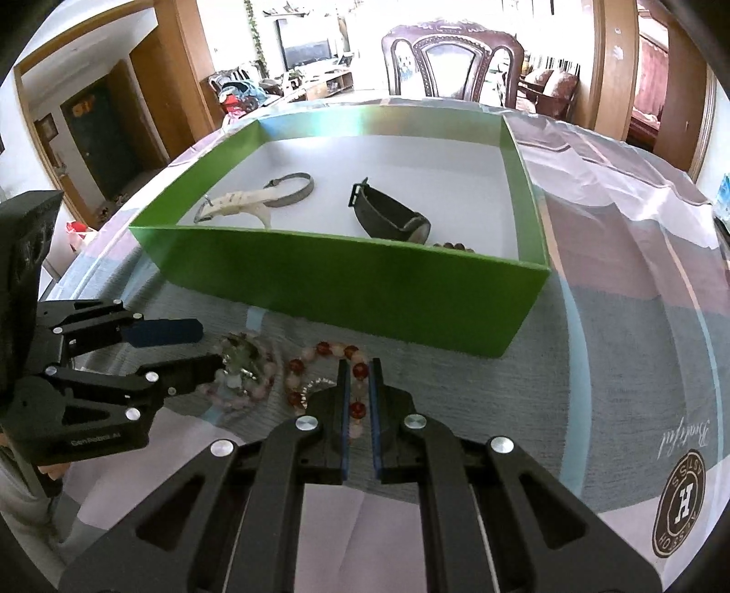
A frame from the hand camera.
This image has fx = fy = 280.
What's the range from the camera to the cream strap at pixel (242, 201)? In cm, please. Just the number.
17.4
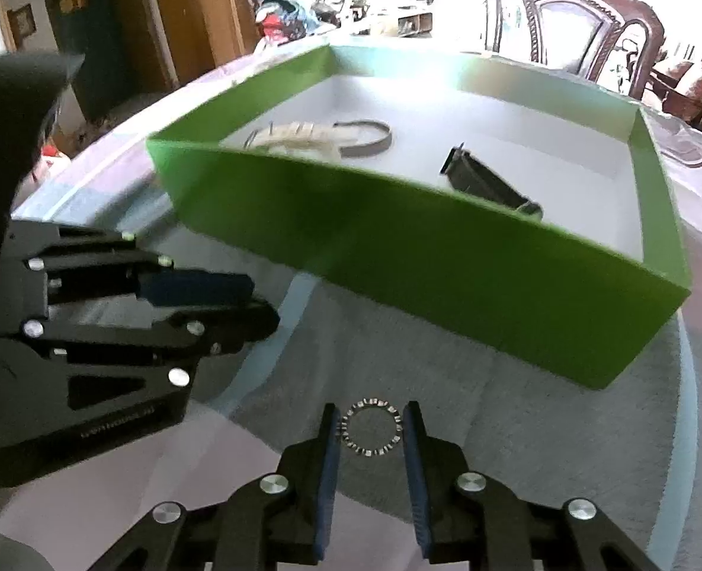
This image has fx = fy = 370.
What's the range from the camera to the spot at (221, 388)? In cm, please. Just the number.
15.5
